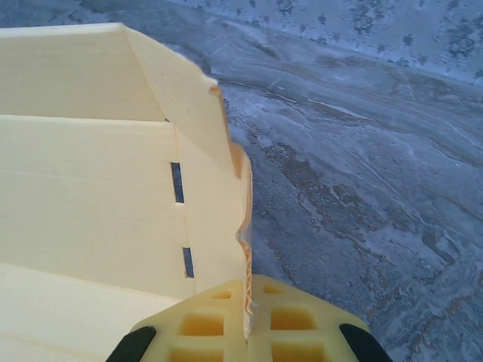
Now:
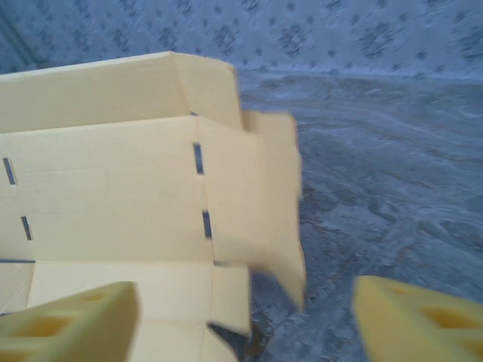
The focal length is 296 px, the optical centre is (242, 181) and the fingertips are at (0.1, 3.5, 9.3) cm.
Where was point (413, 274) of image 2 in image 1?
[466, 334]
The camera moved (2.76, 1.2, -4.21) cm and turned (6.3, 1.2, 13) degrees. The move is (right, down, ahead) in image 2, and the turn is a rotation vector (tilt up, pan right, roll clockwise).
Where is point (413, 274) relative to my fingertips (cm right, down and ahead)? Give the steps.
In image 1: (466, 334)
Lens distortion: small
Without the rotation = (466, 334) rotated by (-6.3, -1.2, -13) degrees = (502, 317)
Parallax in x = 502 − 413 = 89 px
Pixels from centre = 502 − 242 = 260 px
Depth = (focal length × move right − pixels from centre × move ahead) / parallax = (296 × 2.76 − 260 × (-4.21)) / 89 = (816.96 − (-1094.6)) / 89 = 1911.56 / 89 = 21.5 cm
Right of the camera ≈ 12.6 cm
Down from the camera ≈ 6.8 cm
Offset = (right, down, depth) − fingertips = (12.6, 6.8, 21.5) − (0.1, 3.5, 9.3) = (12.5, 3.3, 12.2) cm
Between the fingers? no
